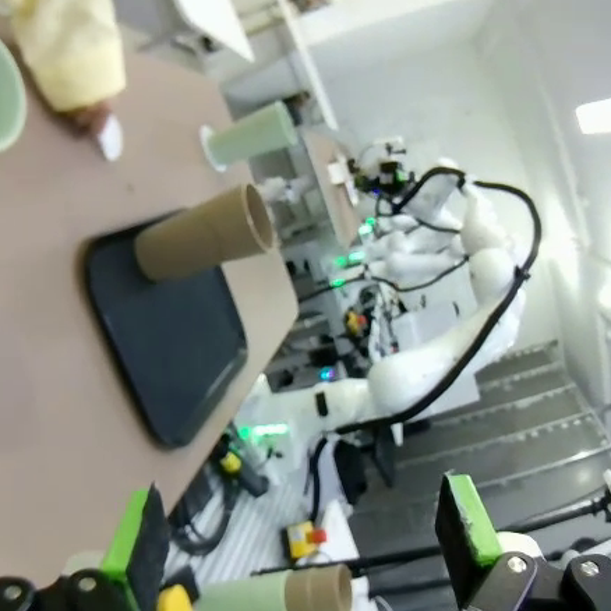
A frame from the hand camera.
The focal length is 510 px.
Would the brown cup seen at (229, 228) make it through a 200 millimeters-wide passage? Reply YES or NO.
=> YES.
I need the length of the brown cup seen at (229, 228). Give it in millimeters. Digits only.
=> 172
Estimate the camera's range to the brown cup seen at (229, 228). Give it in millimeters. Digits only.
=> 554
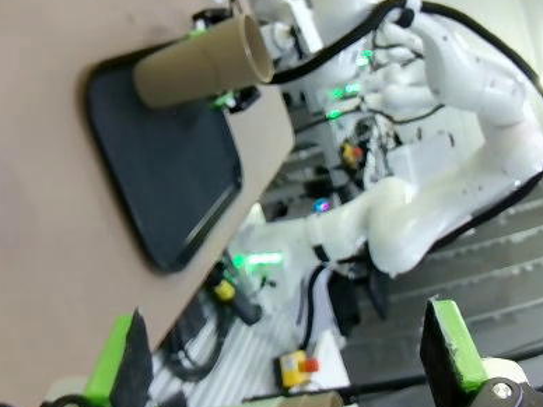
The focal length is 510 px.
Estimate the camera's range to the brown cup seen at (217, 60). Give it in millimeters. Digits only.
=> 573
